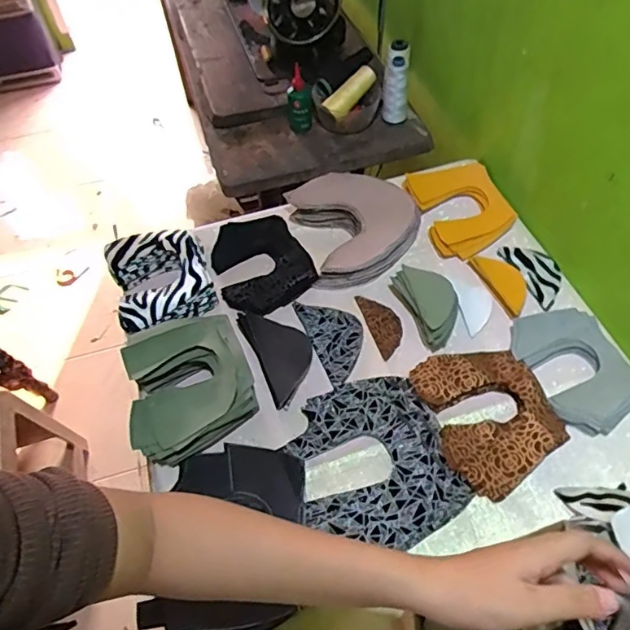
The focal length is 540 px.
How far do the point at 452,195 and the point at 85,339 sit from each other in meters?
1.211

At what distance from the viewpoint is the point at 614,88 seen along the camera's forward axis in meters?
0.600

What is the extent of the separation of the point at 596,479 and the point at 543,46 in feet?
1.772

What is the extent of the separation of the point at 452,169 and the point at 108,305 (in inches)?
47.51

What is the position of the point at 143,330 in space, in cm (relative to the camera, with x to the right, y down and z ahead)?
(-22.4, 2.0, 70.4)

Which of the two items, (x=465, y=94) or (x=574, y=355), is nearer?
(x=574, y=355)

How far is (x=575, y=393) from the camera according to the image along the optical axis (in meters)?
0.636

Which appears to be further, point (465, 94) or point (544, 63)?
point (465, 94)

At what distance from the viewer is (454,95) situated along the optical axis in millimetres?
954

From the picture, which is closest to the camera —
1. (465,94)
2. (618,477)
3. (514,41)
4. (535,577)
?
(535,577)

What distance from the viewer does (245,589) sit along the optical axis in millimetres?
368

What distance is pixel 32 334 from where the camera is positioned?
164.7cm

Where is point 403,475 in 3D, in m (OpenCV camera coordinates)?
(0.098, 0.178, 0.596)

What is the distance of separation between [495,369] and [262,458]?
300 millimetres

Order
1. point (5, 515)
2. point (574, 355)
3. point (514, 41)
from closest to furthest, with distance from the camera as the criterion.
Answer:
1. point (5, 515)
2. point (574, 355)
3. point (514, 41)

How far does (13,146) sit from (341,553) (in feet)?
8.313

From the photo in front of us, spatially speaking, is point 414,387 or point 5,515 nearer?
point 5,515

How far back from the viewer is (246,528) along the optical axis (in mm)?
369

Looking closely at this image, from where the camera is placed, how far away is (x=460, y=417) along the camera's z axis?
640 millimetres

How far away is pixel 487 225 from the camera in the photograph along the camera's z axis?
0.803m

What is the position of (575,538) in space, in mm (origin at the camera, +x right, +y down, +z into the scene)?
(172, 147, 354)

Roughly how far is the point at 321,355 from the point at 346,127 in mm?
474

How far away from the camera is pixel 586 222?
700 mm
